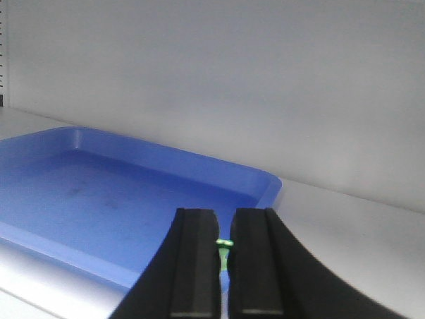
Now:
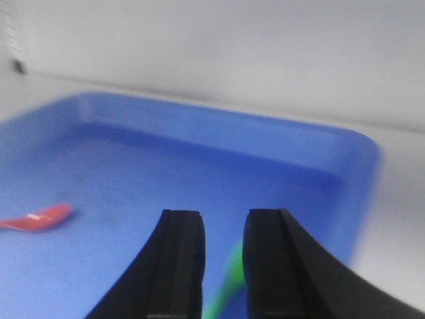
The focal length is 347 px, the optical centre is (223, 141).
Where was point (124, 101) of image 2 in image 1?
[111, 137]
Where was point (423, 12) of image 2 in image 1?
[311, 110]
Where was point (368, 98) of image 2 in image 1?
[279, 159]
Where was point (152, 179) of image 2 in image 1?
[133, 187]
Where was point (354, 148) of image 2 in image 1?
[265, 180]
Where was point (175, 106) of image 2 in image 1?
[151, 144]
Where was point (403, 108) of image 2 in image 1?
[299, 168]
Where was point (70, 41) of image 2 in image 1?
[61, 90]
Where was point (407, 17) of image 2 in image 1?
[303, 112]
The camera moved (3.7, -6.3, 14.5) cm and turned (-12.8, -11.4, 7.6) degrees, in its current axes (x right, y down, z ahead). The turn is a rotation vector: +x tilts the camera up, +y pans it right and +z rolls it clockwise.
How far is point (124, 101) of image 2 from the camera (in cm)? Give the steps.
In image 1: (111, 137)
Lens distortion: small
With the camera's turn undone = (111, 137) rotated by (12.8, 11.4, -7.6) degrees = (177, 70)
Disparity in x = 177 - 124 = 53 px
Pixels from centre = 177 - 223 = -46 px
Depth = (focal length * move right - pixels from centre * move ahead) / disparity = (347 * 3.7 - (-46) * 14.5) / 53 = (1283.9 - (-667)) / 53 = 1950.9 / 53 = 36.8 cm
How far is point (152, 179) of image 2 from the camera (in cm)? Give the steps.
In image 1: (133, 187)
Lens distortion: small
With the camera's turn undone = (133, 187) rotated by (12.8, 11.4, -7.6) degrees = (206, 115)
Disparity in y = 115 - 179 = -64 px
Pixels from centre = 115 - 141 = -26 px
Depth = (focal length * move down - pixels from centre * move ahead) / disparity = (347 * (-6.3) - (-26) * 14.5) / (-64) = (-2186.1 - (-377)) / (-64) = -1809.1 / (-64) = 28.3 cm
